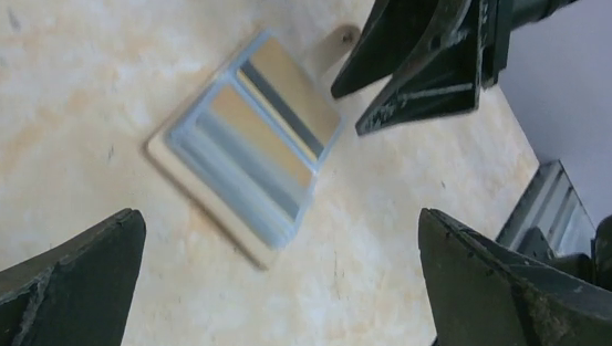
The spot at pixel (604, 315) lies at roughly 7.2 cm from the camera.
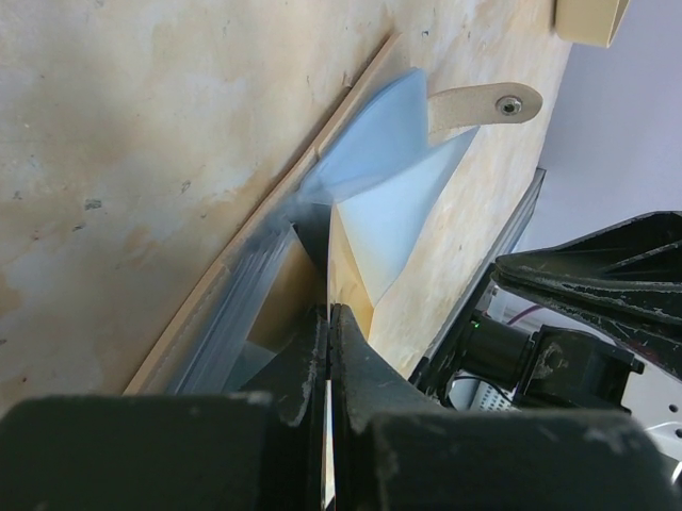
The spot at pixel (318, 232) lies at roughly 14.4 cm from the camera.
